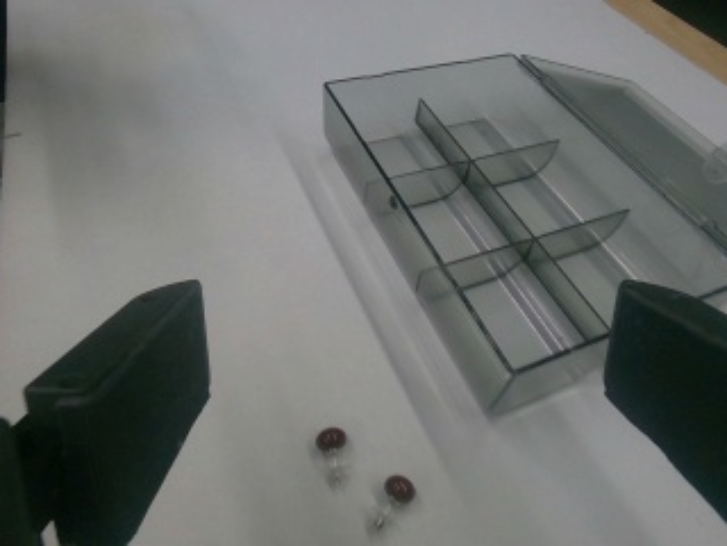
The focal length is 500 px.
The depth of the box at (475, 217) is 0.268 meters.
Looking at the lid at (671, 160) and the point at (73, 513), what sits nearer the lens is the point at (73, 513).
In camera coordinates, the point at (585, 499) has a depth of 0.186 meters.
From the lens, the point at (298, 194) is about 0.274 meters away.
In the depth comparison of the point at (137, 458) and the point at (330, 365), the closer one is the point at (137, 458).
